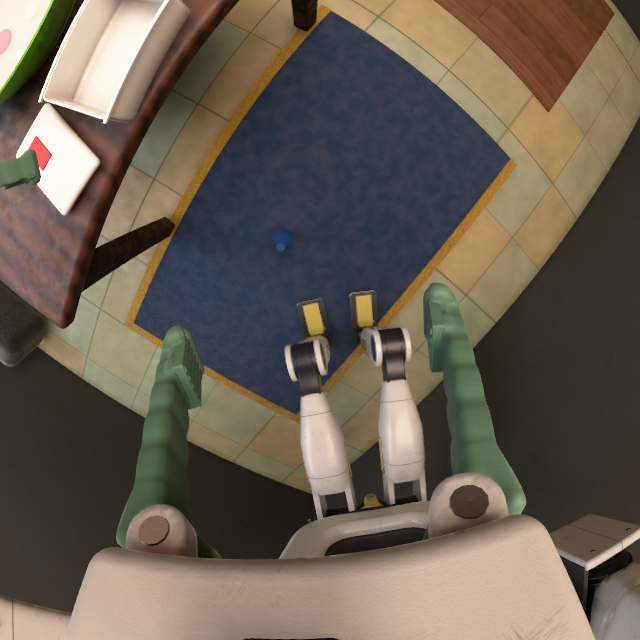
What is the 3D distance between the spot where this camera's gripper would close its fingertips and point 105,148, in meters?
0.478

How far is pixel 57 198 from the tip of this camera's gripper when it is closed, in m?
0.526

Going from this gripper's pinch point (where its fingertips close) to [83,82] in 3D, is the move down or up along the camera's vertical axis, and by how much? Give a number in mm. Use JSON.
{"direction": "up", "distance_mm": 383}

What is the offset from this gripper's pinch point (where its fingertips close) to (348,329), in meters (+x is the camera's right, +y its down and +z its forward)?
(0.122, 0.033, 1.149)

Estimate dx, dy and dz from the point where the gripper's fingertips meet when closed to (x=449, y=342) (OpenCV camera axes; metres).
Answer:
(0.058, 0.004, -0.052)

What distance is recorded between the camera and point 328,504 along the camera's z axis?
166.0cm

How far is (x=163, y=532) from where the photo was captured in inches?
2.46

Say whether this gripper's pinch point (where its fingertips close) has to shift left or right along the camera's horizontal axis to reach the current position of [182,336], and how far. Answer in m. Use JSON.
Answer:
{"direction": "left", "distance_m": 0.065}

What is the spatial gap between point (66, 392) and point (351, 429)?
1482 millimetres

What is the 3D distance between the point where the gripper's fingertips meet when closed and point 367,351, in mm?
777

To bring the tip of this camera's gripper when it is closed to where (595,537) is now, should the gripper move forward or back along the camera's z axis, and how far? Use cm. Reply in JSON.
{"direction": "forward", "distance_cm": 8.1}

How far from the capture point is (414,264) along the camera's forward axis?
1211 mm

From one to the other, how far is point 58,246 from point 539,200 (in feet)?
5.176

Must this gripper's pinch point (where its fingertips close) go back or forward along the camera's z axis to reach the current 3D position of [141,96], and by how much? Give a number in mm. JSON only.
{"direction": "forward", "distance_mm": 175}

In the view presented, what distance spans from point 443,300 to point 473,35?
4.422ft

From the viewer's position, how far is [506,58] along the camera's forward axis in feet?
2.752

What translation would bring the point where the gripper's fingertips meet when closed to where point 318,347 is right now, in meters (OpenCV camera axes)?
(0.003, 0.060, 0.607)

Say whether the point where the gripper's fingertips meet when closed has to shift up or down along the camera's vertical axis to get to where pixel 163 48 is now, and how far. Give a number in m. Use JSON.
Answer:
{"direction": "up", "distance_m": 0.389}

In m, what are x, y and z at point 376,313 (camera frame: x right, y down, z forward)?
(0.223, -0.026, 1.285)

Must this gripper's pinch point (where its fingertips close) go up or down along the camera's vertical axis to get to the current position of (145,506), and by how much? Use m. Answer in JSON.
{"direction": "down", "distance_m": 0.047}
